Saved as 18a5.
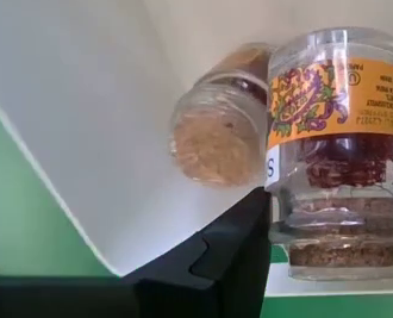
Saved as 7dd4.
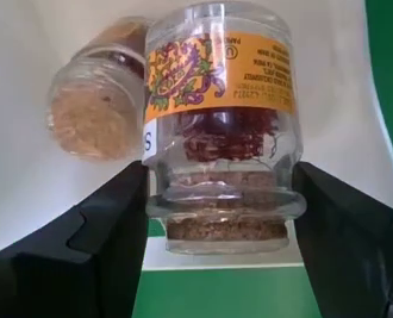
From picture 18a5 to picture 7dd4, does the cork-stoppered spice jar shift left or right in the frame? left
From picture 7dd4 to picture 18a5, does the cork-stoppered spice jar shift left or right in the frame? right
